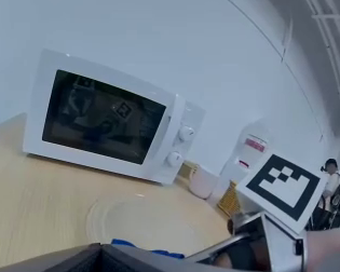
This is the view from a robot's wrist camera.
1. camera to the white microwave at [106, 124] distance pls
36 cm
2. Say the depth of the point at [213, 122].
148 cm
3. Which sits in front relative to the camera, the point at [104, 252] or the point at [222, 210]?
the point at [104, 252]
4. From the camera's point of view, how much farther is the point at [41, 18] than the point at [69, 202]?
45 cm
5. What's the distance from my viewpoint to the point at [97, 206]?
26 cm
6. Depth estimate for the point at [121, 132], please.
39 cm
